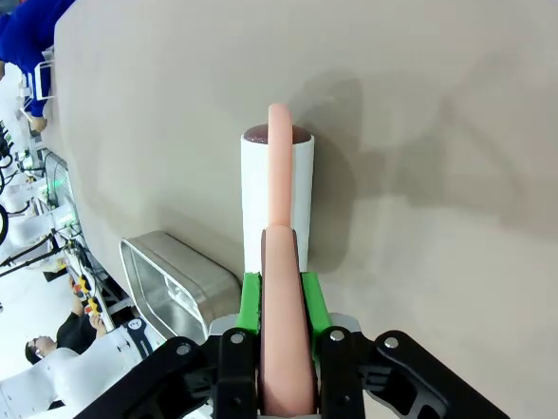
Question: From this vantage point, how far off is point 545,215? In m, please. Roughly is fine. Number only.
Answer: 0.13

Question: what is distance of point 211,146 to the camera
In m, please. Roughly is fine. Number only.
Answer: 0.30

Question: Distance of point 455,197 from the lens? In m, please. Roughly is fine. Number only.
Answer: 0.16

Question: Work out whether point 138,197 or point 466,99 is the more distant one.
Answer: point 138,197

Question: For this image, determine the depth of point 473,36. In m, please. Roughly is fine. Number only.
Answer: 0.13

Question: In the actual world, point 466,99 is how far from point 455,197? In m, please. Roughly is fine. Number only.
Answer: 0.05

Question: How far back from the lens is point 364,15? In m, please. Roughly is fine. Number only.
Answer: 0.17

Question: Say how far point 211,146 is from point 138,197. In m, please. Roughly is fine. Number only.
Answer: 0.21

